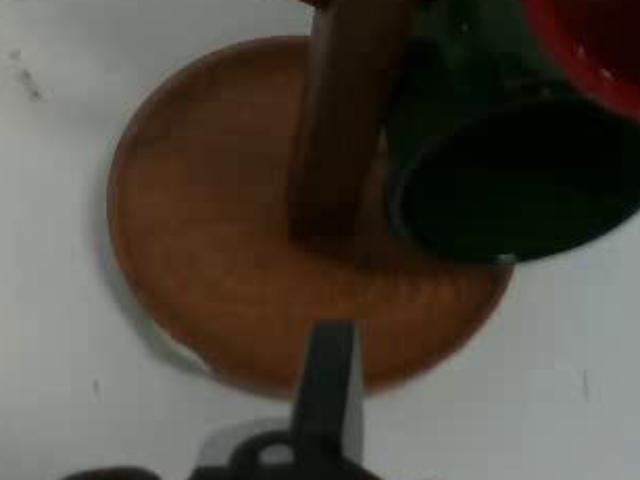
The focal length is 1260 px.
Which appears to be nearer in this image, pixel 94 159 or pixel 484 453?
pixel 484 453

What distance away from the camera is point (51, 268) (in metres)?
0.451

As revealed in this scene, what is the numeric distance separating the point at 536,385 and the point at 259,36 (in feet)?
0.583

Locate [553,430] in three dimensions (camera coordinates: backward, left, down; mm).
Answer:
(-443, -82, 68)

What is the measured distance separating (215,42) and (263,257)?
0.105 metres

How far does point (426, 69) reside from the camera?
35.7 cm

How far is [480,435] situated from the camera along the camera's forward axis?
43.9 cm

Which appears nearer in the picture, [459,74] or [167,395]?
[459,74]

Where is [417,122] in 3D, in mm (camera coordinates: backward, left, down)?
(-363, -28, -34)

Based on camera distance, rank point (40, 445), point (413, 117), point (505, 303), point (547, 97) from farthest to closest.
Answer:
point (505, 303)
point (40, 445)
point (413, 117)
point (547, 97)

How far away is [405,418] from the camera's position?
43.9 centimetres

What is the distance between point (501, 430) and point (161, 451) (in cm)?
11.6

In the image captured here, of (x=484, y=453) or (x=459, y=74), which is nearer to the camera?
(x=459, y=74)

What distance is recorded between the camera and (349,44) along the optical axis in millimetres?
353

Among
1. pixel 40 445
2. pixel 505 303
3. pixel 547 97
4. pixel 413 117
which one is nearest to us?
pixel 547 97

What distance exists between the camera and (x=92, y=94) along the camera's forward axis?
48.5 cm

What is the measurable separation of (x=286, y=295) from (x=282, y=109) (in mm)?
77

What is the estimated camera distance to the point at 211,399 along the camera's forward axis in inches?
17.11

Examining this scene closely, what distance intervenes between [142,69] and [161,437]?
14.8 centimetres

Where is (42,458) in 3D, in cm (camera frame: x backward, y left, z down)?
(-42.0, 8.9, 7.0)

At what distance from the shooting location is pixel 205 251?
44.4 centimetres

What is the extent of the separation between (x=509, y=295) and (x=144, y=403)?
0.450 ft

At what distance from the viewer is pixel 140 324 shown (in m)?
0.445
